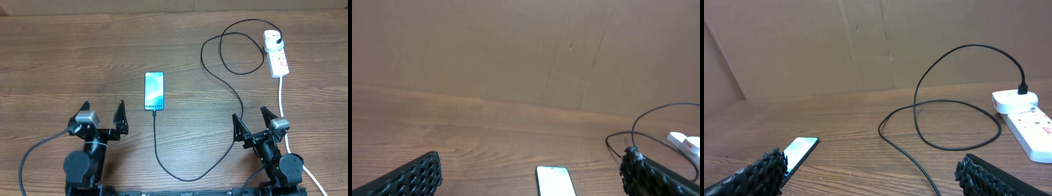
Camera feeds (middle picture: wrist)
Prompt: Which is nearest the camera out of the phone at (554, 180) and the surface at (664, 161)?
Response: the phone at (554, 180)

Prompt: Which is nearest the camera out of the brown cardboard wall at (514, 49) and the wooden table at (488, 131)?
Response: the wooden table

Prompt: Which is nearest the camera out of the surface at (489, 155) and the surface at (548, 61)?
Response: the surface at (489, 155)

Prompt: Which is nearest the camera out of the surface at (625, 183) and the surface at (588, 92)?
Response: the surface at (625, 183)

